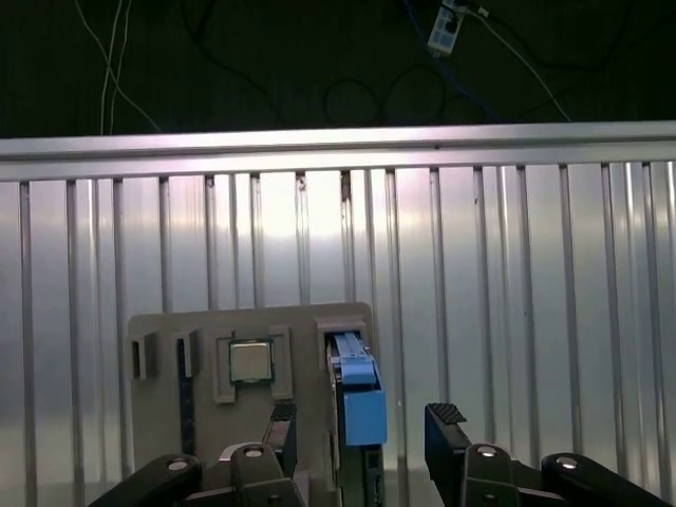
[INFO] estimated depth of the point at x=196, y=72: 120 centimeters
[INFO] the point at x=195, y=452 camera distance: 35 centimeters
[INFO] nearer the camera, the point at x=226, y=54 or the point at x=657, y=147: the point at x=657, y=147
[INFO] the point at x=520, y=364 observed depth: 37 centimeters
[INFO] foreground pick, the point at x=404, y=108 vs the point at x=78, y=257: the point at x=78, y=257
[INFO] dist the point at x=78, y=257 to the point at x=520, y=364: 40 centimeters
